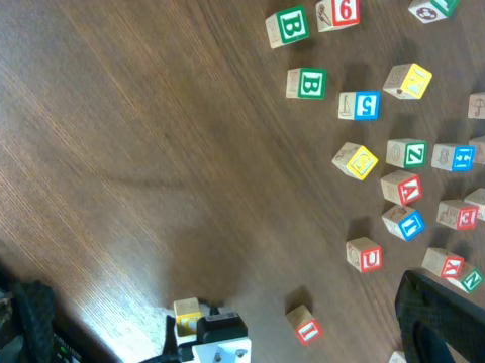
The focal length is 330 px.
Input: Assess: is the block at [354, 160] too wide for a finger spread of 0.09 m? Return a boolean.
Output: False
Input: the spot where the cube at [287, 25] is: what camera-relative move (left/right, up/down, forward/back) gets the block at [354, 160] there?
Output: Left by 0.086 m, up by 0.129 m, back by 0.050 m
